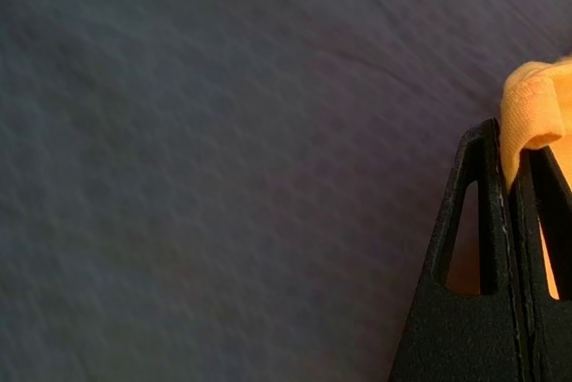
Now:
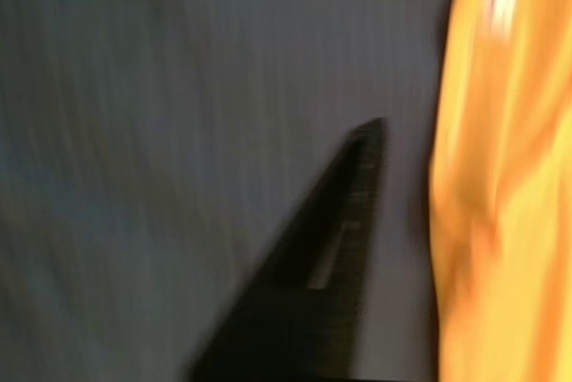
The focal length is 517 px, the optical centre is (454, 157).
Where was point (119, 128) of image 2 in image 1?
out of view
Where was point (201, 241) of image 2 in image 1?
out of view
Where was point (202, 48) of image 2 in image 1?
out of view
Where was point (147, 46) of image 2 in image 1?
out of view
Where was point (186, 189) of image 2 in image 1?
out of view
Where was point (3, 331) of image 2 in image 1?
out of view
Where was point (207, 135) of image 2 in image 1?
out of view
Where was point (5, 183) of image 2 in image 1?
out of view
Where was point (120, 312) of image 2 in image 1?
out of view
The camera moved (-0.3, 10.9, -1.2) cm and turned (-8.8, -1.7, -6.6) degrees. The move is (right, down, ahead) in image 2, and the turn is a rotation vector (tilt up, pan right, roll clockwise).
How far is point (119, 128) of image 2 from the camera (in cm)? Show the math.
In image 1: out of view, so can't triangulate
Depth by eye ≈ 15.7 cm
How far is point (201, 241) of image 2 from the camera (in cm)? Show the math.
In image 1: out of view, so can't triangulate
Depth by eye ≈ 17.0 cm
